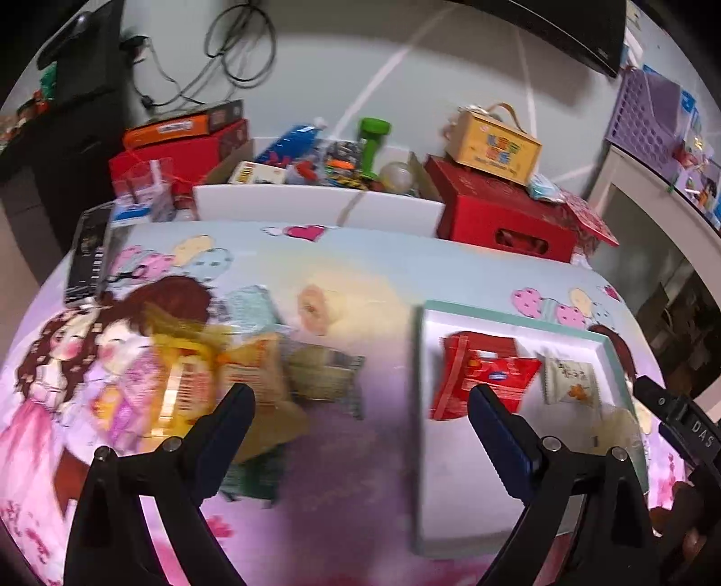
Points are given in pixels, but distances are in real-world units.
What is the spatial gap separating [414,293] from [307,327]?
0.130 metres

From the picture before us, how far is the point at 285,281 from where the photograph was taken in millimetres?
297

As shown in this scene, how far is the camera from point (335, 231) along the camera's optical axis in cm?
37.4

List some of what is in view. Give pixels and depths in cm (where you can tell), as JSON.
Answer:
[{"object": "red carton", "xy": [505, 221], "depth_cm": 45.5}, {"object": "beige packet", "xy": [325, 370], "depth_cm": 21.6}, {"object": "small jelly cup", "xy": [316, 307], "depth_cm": 25.1}, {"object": "yellow handled box", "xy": [494, 149], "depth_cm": 49.8}, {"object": "phone", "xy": [88, 253]}, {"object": "red snack packet", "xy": [487, 374], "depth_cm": 18.7}]

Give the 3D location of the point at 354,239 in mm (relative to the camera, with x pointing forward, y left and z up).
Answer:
(368, 7, 96)

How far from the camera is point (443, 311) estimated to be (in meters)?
0.274

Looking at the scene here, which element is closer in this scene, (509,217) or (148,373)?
(148,373)

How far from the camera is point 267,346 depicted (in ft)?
0.659

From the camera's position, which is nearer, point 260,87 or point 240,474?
point 240,474

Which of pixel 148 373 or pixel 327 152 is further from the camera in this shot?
pixel 327 152

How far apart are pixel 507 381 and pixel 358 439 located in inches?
4.84

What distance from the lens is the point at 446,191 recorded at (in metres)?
0.479

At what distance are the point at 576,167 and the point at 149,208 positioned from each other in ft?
3.617

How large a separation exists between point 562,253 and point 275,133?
29.27 inches

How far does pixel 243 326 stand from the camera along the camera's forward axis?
221 millimetres

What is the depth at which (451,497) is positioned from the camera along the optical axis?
16.9 centimetres

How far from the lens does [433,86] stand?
0.475 metres

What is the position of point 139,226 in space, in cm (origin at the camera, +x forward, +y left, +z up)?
(34.6, 37.4, 14.3)
